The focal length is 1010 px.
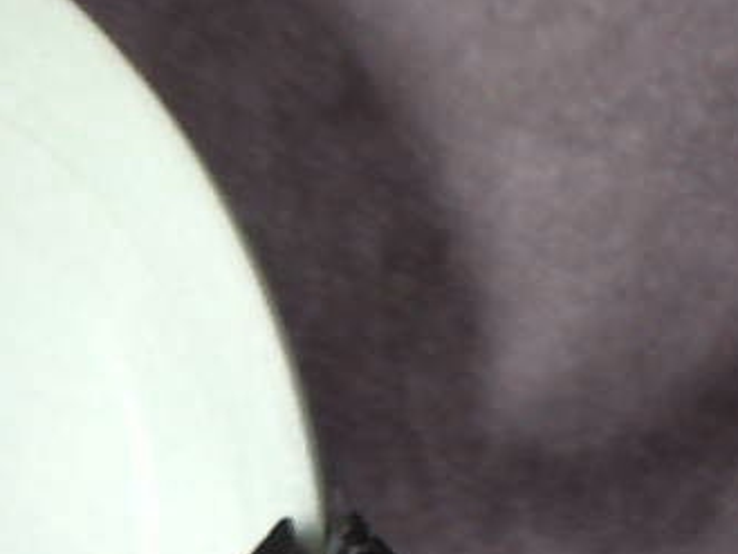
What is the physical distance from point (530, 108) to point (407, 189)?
0.021 meters

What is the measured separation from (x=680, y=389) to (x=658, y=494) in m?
0.014

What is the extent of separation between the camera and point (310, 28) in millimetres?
157

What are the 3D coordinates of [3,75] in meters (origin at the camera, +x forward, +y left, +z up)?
(0.162, 0.058, 0.032)

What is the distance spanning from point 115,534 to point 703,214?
0.336 feet

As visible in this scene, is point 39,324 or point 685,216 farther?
point 39,324

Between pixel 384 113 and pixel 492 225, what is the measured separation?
24 mm

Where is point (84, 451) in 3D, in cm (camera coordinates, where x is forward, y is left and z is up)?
(16.4, 4.7, -2.9)

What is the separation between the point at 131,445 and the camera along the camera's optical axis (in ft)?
0.526

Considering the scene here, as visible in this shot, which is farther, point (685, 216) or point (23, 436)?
point (23, 436)

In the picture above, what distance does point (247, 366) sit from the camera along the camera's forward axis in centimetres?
15.1

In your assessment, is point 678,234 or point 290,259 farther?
point 290,259

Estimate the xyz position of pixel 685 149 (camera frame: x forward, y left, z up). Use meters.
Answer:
(0.131, -0.040, 0.016)

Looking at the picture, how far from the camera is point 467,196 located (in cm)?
14.5

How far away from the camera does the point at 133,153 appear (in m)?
0.155

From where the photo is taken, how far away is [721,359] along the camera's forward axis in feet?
0.422

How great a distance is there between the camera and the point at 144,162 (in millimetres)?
154

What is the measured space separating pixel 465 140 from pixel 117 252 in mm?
57

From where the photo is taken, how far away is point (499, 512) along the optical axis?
5.65 inches

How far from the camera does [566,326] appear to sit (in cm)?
13.9

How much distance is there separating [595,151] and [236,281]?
1.99 inches
